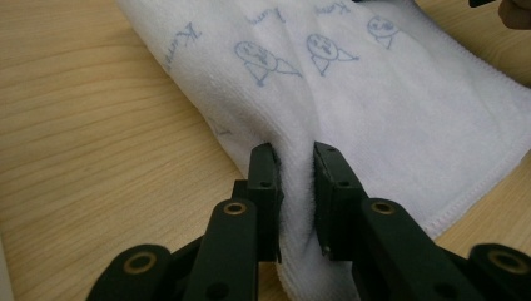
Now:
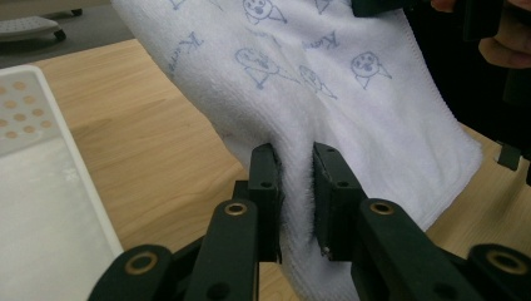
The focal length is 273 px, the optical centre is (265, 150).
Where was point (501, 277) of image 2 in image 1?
on the gripper
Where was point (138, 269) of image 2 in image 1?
on the gripper
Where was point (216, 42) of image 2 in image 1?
moved
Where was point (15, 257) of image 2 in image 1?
out of view
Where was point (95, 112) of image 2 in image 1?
out of view
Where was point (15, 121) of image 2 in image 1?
out of view
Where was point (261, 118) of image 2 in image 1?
moved
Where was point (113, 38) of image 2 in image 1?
out of view
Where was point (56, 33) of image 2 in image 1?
out of view
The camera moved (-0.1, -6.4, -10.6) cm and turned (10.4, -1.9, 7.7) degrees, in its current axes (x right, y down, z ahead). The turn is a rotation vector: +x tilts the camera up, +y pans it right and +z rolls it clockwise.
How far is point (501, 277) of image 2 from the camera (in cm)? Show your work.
In image 1: it moves with the camera, so can't triangulate
Depth: about 5.1 cm
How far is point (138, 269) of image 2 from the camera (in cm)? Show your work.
In image 1: it moves with the camera, so can't triangulate
Depth: about 5.6 cm
